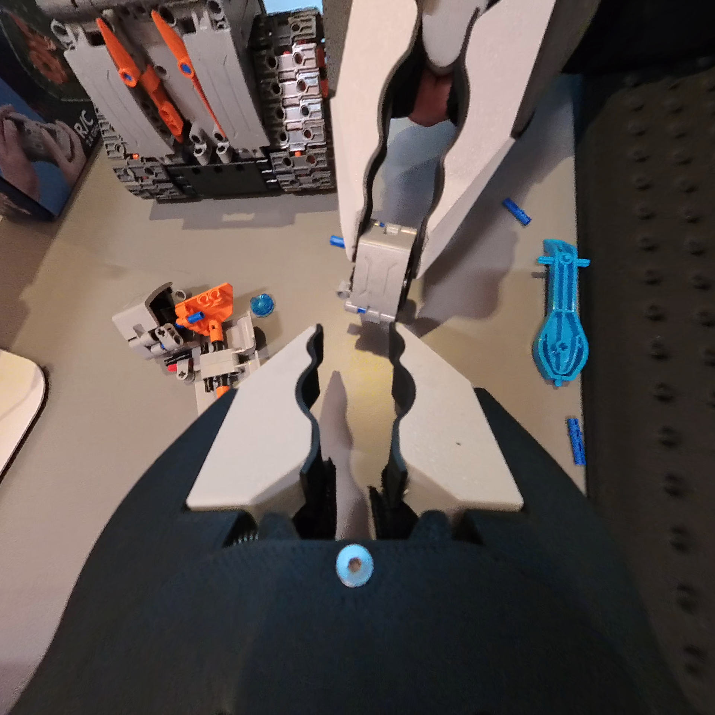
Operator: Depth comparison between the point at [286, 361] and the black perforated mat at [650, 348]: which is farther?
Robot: The black perforated mat at [650, 348].
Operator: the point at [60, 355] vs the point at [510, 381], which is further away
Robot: The point at [60, 355].
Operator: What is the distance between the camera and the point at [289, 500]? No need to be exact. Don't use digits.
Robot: Seven centimetres.
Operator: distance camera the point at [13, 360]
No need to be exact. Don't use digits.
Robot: Twenty-one centimetres.
